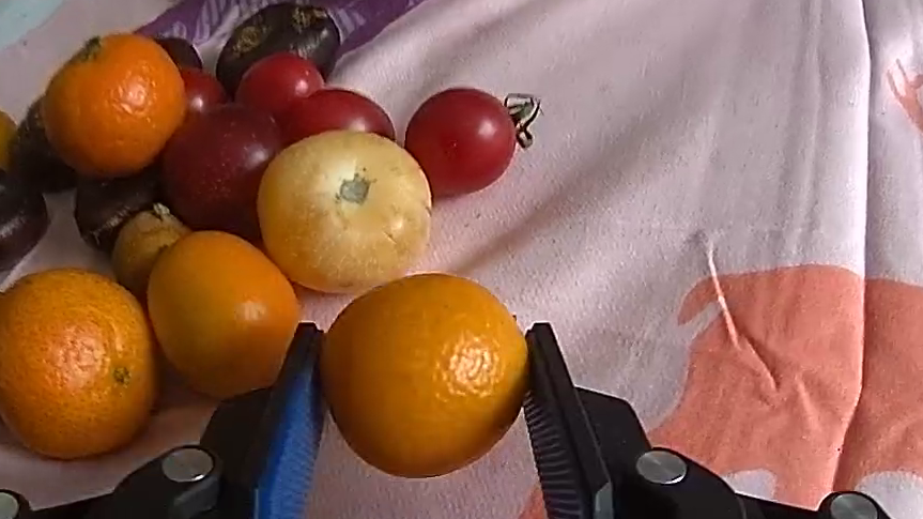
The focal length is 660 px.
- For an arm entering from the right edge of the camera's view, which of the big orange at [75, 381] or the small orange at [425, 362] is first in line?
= the small orange
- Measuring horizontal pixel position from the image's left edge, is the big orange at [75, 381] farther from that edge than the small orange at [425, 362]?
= no
